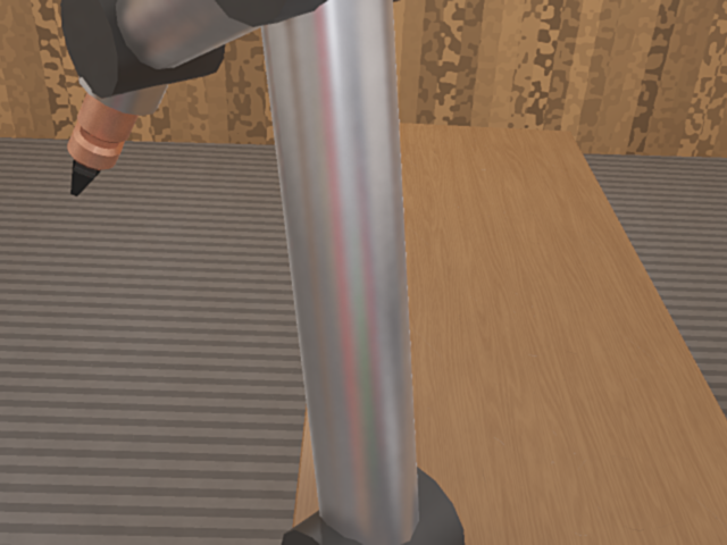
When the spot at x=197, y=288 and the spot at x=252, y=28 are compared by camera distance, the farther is the spot at x=197, y=288.
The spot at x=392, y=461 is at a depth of 593 millimeters.
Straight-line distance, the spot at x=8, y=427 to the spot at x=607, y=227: 1532 millimeters.
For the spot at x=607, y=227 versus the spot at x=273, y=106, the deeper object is the spot at x=607, y=227.
